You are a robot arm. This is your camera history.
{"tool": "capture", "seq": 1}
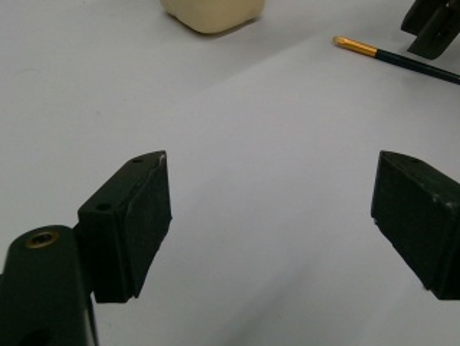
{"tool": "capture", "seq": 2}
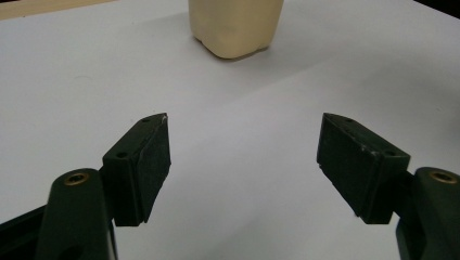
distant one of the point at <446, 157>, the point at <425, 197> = point at <446, 157>
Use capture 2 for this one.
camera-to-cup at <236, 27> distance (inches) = 9.2
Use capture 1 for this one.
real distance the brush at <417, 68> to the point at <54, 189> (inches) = 11.5
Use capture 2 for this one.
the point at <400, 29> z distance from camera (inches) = 14.3
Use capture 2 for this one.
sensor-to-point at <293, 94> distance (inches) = 9.5
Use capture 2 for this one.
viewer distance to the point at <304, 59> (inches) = 11.2
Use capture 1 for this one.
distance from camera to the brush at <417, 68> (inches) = 10.2
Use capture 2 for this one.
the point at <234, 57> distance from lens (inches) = 10.3
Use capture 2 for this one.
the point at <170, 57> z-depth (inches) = 10.4
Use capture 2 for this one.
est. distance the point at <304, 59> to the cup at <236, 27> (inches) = 4.0
